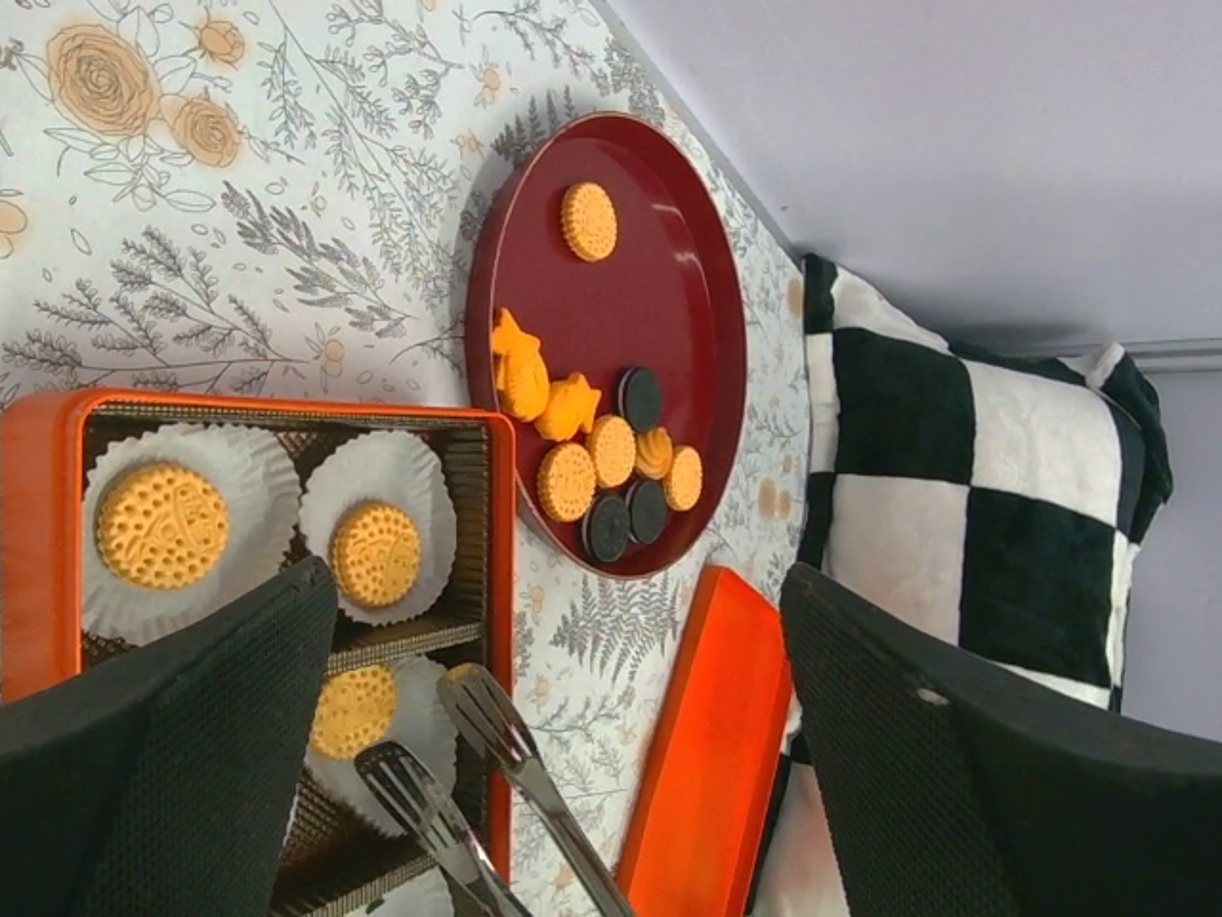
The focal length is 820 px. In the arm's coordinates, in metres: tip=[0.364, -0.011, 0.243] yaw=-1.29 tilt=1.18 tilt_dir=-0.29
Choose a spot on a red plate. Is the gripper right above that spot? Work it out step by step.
Red plate: at (631, 310)
Where the gripper would land: (42, 524)
Offset right in the image ~ 0.364 m
Offset up in the image ~ 0.136 m
Image right, in the arm's axes = (cos(yaw), sin(yaw)) = (cos(-1.29), sin(-1.29)) = (0.277, -0.961)
Image up, in the arm's axes = (-sin(yaw), cos(yaw)) = (0.961, 0.277)
Move = offset right * image right + offset up * image up = 0.364 * (0.277, -0.961) + 0.136 * (0.961, 0.277) = (0.232, -0.312) m
Target = tip + move = (0.364, -0.011) + (0.232, -0.312) = (0.596, -0.323) m
Length of the move = sqrt(0.232**2 + (-0.312)**2) = 0.389 m
Lined up (within 0.02 m)? 0.389 >= 0.02, so no
